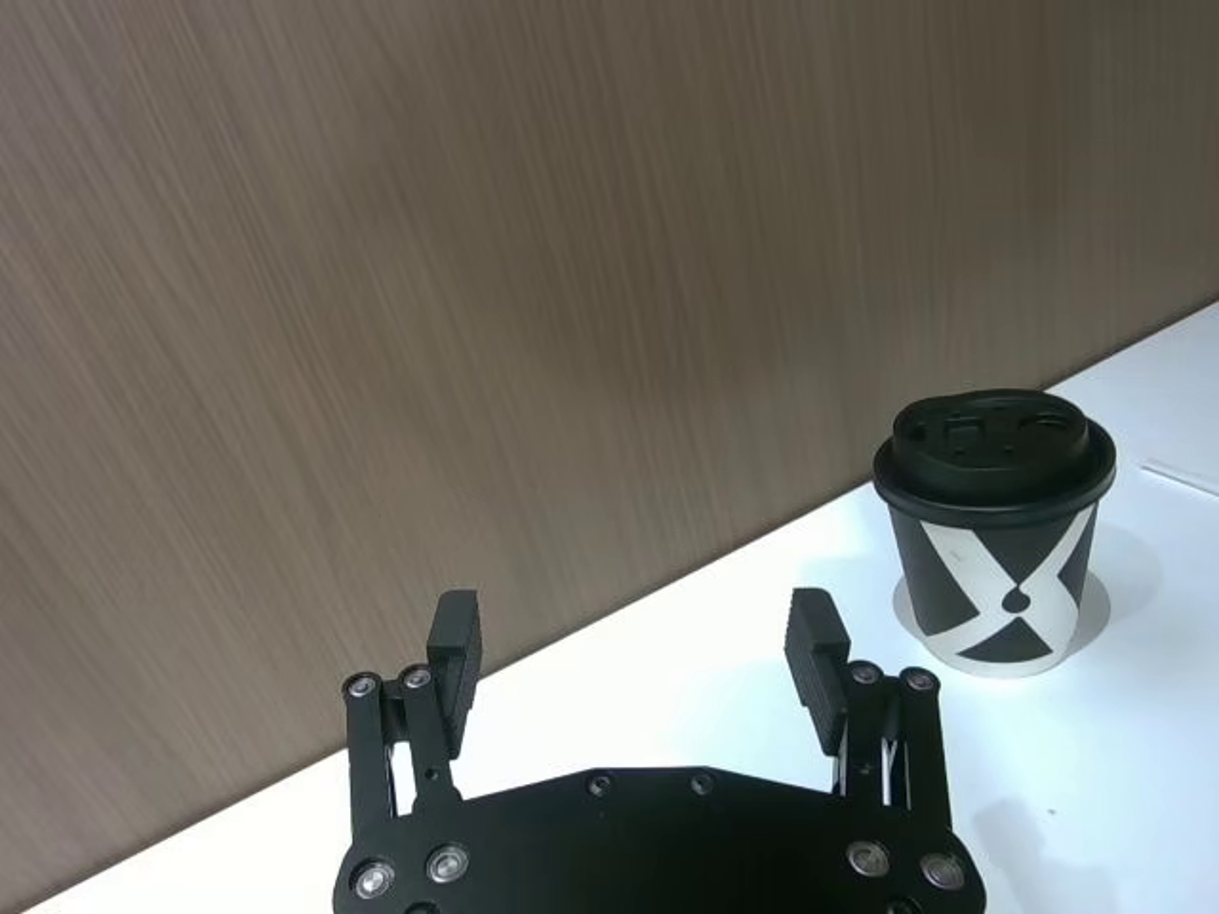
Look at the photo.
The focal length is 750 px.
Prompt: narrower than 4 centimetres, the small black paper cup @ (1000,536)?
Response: No.

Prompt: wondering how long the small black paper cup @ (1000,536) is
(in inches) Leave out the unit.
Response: 4.8

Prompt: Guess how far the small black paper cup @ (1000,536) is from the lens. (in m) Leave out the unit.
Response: 0.281

